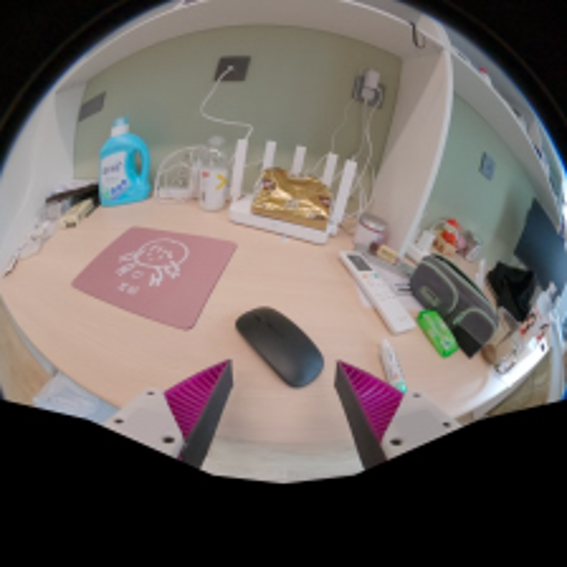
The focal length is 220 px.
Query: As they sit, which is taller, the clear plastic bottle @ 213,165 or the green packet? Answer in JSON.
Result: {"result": "clear plastic bottle"}
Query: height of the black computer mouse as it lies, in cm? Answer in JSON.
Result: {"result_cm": 2.7}
